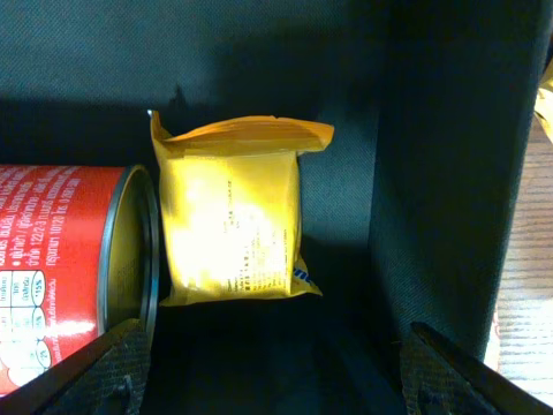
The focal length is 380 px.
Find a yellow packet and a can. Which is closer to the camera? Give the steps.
Yellow packet: pixel (229, 179), depth: about 12.0 cm
Can: pixel (30, 246), depth: about 8.5 cm
Depths: 8.5 < 12.0
Closer to the camera: can
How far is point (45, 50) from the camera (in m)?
0.127
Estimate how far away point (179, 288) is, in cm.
12.6
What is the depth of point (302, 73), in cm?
14.0
